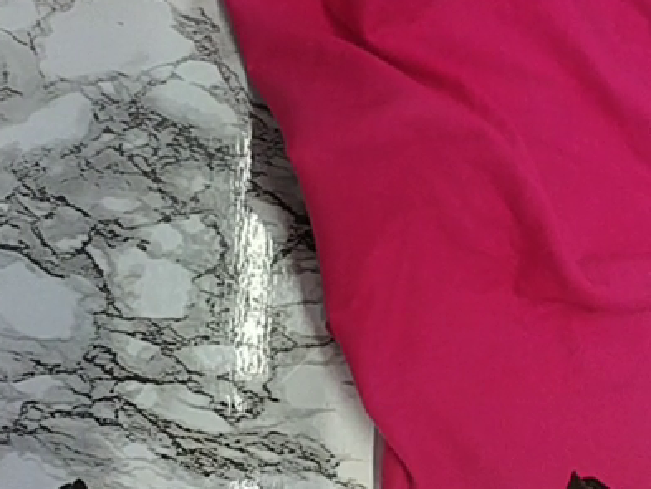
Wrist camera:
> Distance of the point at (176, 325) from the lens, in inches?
7.4 in
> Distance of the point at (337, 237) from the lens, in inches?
7.6 in
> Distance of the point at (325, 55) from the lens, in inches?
7.7 in
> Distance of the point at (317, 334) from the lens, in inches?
8.0 in
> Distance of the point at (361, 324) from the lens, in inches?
7.8 in
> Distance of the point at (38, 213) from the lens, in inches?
7.0 in
